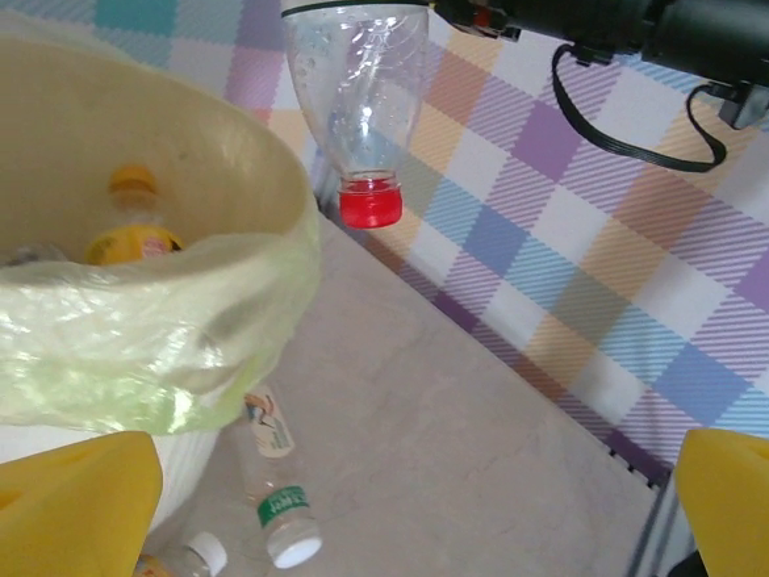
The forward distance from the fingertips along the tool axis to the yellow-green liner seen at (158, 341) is 10.6 cm.
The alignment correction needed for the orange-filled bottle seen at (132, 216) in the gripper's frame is 19.3 cm left and 5.3 cm down.
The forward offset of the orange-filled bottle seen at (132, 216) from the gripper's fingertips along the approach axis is 26.3 cm.
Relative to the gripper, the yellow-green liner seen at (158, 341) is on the left.
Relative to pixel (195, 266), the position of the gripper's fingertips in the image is lower.
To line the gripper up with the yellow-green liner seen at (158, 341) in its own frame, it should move 10.4 cm left and 4.7 cm down.
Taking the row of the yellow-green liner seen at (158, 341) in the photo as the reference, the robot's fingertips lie below it.
